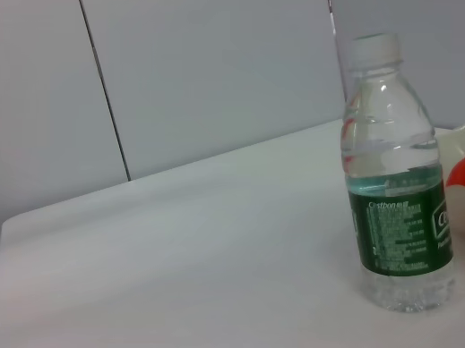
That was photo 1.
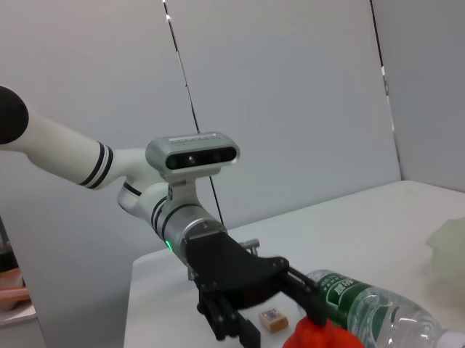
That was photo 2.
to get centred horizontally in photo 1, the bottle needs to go left.
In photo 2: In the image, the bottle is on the right.
